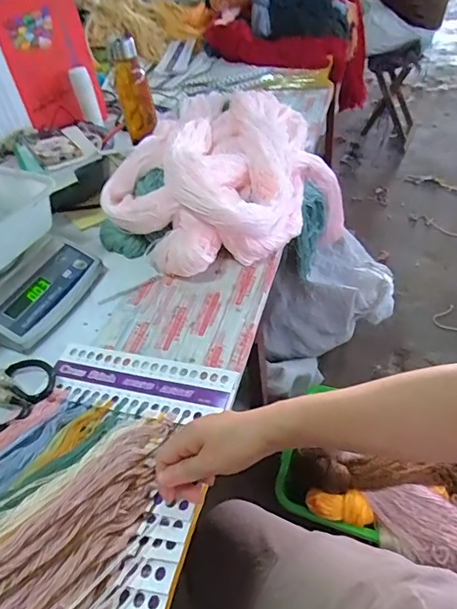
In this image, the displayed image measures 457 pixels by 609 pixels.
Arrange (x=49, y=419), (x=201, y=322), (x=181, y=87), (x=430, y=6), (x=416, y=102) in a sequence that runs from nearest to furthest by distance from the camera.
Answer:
(x=49, y=419)
(x=201, y=322)
(x=181, y=87)
(x=430, y=6)
(x=416, y=102)

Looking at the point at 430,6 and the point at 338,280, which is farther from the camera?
the point at 430,6

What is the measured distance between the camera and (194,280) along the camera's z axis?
2.279 feet

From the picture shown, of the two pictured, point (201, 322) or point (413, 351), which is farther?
point (413, 351)

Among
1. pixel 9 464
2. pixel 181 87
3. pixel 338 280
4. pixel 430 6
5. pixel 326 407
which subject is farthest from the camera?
pixel 430 6

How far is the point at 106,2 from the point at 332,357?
122.4 centimetres

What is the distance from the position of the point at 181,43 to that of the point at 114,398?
1.249 meters

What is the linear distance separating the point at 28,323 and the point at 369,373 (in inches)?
38.67

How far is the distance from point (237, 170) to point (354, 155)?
164.3cm

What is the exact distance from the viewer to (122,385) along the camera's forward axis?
1.869 feet

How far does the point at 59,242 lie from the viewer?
0.714 m

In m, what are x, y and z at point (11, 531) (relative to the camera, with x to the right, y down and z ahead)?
(-0.201, 0.210, 0.428)

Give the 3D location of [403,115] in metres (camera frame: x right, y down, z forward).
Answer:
(0.862, -0.931, 2.282)

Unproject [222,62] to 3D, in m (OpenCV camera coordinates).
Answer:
(-0.016, -0.707, 1.354)

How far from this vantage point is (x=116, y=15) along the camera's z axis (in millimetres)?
1337

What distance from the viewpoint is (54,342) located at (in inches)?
25.22

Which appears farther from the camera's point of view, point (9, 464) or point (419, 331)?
point (419, 331)

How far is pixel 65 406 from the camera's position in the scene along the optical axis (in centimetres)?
54.9

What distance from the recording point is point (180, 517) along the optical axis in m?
0.443

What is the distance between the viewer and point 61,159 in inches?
32.64

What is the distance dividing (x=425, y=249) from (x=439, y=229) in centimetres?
18.3

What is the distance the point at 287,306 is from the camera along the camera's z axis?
112.4 cm

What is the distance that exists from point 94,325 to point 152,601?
36.8 centimetres
